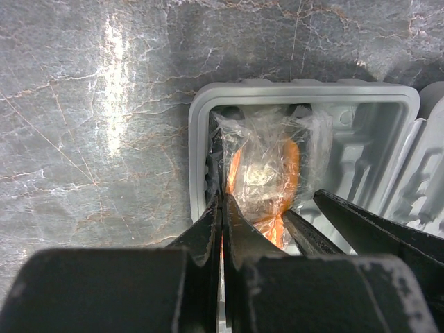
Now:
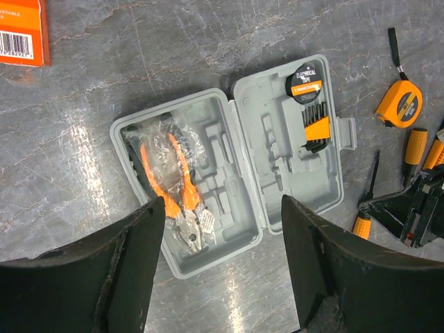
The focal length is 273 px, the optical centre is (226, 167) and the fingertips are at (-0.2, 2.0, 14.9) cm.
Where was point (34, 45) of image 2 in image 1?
out of view
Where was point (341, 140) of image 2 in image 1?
out of view
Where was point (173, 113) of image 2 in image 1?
[314, 108]
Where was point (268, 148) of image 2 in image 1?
[408, 201]
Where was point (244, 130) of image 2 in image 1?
[401, 169]
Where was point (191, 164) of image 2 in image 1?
[297, 202]
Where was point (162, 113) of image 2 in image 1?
[297, 103]
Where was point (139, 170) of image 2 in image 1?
[214, 184]
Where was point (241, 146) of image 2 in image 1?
[385, 194]
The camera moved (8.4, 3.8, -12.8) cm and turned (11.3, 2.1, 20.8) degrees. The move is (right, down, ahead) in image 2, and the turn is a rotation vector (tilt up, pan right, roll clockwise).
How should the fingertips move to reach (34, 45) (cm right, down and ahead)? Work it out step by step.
In image 1: out of view, so can't triangulate
Depth ~ 21.4 cm
Right of the camera ~ -15.3 cm
Down from the camera ~ -9.7 cm
From the fingertips = (right, down, depth) - fingertips = (-15.3, -9.7, 21.4) - (-0.2, 2.0, 14.9) = (-15.1, -11.7, 6.5) cm
Would closing now pinch that exact spot? no
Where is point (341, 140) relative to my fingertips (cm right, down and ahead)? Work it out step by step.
In image 1: out of view, so can't triangulate
Depth ~ 34.4 cm
Right of the camera ~ 14.7 cm
Down from the camera ~ -3.4 cm
From the fingertips = (right, down, depth) - fingertips = (14.7, -3.4, 34.4) - (-0.2, 2.0, 14.9) = (14.9, -5.4, 19.5) cm
Would closing now pinch that exact spot? no
